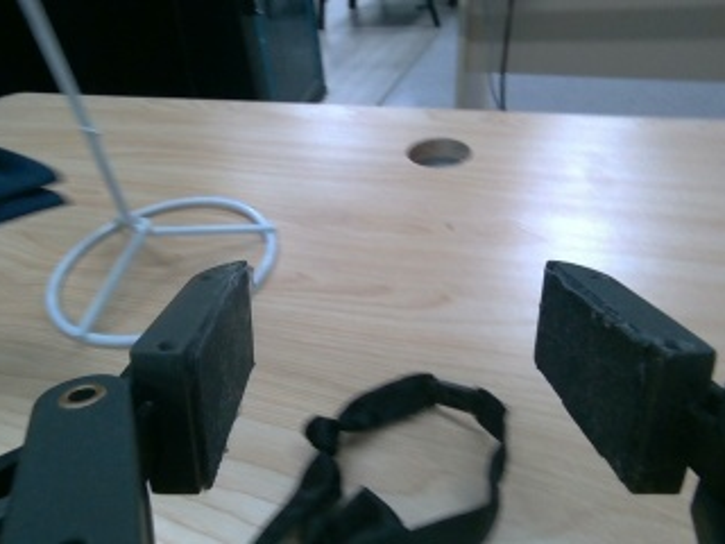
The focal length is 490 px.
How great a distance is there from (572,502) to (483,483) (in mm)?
31

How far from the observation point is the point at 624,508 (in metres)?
0.173

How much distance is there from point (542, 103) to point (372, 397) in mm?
2023

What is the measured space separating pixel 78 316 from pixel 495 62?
1.337 metres

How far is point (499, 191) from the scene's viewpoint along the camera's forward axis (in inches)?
13.12

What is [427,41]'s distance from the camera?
266.4 centimetres

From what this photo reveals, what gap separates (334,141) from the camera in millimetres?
413

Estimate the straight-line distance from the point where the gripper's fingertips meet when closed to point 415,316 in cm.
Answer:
14.1

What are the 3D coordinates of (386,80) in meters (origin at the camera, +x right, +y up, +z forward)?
(0.109, 0.885, 2.271)

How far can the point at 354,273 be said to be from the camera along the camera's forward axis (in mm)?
280

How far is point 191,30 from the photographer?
1.267 meters

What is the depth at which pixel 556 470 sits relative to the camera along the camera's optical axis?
18.5 cm

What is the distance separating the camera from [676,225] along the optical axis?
28.9 centimetres

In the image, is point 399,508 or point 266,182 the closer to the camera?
point 399,508

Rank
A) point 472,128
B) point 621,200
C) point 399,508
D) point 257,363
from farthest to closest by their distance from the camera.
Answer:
point 472,128, point 621,200, point 257,363, point 399,508

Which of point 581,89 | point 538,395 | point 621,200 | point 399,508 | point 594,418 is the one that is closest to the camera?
point 594,418

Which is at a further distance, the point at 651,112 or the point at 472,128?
the point at 651,112

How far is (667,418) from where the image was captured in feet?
0.229

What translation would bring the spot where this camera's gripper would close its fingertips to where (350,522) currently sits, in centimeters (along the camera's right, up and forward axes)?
(-1.2, -7.8, 5.3)

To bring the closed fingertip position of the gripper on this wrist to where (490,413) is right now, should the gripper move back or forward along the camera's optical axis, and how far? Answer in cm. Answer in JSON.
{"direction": "forward", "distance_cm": 7.5}

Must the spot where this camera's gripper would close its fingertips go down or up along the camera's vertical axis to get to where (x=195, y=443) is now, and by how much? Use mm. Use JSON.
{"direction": "down", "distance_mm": 18}

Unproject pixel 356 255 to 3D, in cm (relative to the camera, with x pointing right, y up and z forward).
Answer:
(-0.3, 1.0, 29.3)

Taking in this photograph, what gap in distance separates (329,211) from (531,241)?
0.130m

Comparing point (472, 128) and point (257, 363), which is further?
point (472, 128)

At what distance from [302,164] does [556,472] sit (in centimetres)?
28.4

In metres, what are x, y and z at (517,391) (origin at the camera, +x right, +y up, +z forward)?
(0.067, -0.051, 0.213)

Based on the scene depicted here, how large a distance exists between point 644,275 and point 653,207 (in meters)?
0.069
